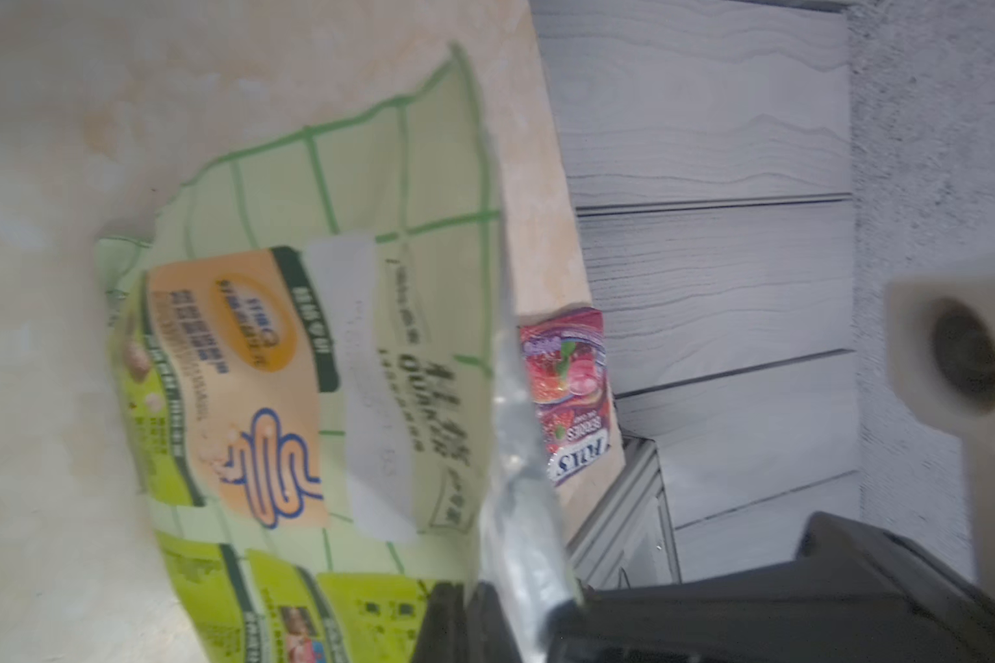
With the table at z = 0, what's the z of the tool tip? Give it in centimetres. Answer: 18.0
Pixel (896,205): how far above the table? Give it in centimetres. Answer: 21.9
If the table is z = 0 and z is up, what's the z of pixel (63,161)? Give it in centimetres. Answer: 0.0
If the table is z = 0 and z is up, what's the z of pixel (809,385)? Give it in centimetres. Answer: 15.9
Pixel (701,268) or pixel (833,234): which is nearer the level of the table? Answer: pixel (701,268)
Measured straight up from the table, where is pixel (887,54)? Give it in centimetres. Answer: 21.2
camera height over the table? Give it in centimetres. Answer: 24.9
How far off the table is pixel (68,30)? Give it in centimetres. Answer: 0.0
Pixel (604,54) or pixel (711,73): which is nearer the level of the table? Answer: pixel (604,54)
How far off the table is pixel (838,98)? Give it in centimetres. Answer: 18.5
